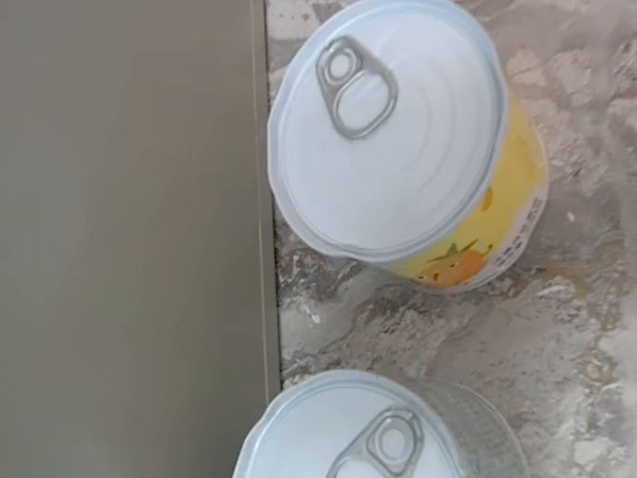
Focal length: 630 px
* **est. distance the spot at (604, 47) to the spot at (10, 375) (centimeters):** 20
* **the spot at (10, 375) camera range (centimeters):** 16
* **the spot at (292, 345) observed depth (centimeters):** 26
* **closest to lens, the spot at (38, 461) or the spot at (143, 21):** spot at (38, 461)
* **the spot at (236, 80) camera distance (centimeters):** 27
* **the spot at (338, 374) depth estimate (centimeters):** 18
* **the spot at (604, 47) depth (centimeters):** 21
